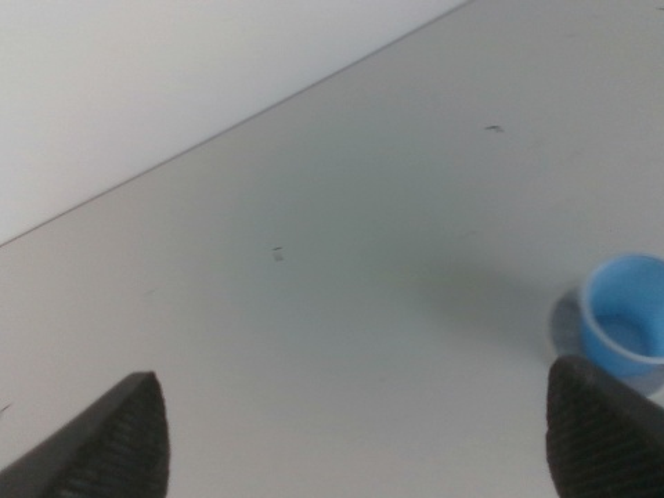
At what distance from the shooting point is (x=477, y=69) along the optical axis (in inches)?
23.42

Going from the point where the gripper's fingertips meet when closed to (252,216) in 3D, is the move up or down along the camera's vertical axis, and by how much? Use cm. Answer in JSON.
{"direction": "up", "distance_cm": 5.8}

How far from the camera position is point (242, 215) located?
561 mm

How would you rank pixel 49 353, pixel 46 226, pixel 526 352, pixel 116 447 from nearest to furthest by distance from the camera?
pixel 116 447 < pixel 526 352 < pixel 49 353 < pixel 46 226

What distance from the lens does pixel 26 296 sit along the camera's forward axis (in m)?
0.559

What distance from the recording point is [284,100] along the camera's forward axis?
24.26 inches

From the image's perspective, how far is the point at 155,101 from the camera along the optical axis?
54.5 cm

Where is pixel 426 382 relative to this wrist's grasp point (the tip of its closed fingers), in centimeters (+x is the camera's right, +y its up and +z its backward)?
(6.3, -7.0, -34.2)

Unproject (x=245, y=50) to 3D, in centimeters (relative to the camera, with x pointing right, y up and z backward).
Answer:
(-7.5, 17.3, -54.9)

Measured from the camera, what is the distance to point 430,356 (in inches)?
18.46

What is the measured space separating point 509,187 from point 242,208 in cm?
23.4

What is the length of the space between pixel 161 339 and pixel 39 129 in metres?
0.195

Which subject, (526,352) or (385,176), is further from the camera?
(385,176)

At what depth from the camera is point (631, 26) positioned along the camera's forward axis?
588 millimetres

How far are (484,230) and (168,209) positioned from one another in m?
0.284

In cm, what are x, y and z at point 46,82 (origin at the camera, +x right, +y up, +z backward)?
(-21.6, 12.6, -48.3)

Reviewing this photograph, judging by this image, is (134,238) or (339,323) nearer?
(339,323)

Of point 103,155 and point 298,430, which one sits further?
point 103,155

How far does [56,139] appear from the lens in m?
0.525

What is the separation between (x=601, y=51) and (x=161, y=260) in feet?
1.461

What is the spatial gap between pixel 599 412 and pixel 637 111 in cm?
52.0

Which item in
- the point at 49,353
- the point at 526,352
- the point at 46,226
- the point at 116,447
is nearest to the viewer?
the point at 116,447

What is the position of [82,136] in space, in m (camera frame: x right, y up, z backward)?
(-0.209, 0.095, -0.535)

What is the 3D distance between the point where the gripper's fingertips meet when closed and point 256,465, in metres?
0.364

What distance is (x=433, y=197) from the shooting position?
53.6cm

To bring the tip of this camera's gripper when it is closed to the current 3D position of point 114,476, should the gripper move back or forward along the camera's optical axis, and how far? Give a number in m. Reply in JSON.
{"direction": "back", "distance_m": 0.025}

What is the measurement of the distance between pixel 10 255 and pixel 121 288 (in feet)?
0.398
